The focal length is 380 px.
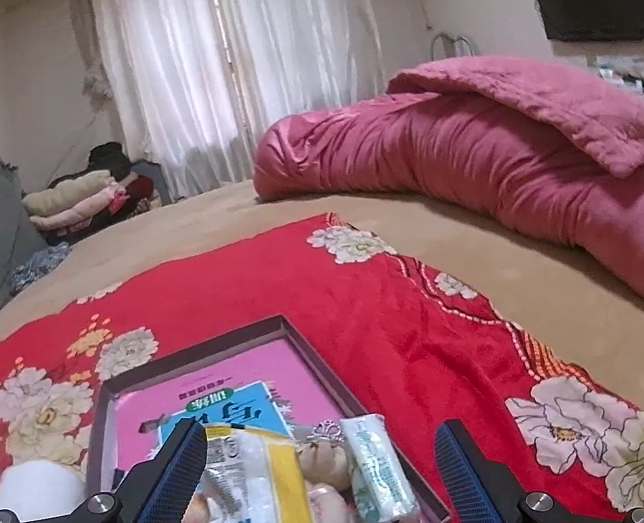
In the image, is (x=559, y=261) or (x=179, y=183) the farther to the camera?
(x=179, y=183)

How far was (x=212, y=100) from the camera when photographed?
8.711ft

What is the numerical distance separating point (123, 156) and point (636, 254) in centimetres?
281.6

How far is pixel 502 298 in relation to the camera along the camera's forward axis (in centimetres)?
41.8

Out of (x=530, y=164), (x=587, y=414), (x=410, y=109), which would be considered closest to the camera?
(x=587, y=414)

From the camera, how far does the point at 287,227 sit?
31.91 inches

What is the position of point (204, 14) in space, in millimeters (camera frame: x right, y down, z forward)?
(-882, -1940, 2424)

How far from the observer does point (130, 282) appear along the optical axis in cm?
72.5

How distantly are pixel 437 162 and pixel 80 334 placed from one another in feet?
2.47

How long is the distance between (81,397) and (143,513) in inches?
17.74

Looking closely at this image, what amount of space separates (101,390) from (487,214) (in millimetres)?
681

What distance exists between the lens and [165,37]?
237.4 centimetres

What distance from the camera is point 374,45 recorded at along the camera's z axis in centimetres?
296.5

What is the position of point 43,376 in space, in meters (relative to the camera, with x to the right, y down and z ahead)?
(-0.453, 0.166, 0.482)

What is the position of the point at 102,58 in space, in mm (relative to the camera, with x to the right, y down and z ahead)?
(-1588, -1573, 2228)

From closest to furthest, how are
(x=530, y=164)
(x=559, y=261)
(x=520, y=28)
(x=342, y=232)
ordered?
(x=559, y=261) < (x=530, y=164) < (x=342, y=232) < (x=520, y=28)

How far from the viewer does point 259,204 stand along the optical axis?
1.26 m

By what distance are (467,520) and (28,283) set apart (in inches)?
64.19

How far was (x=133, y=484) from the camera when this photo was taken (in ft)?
0.24

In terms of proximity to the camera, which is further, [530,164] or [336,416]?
[530,164]

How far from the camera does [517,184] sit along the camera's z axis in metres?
0.54

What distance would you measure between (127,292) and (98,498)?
69.9 centimetres

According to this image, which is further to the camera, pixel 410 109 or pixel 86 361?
pixel 410 109
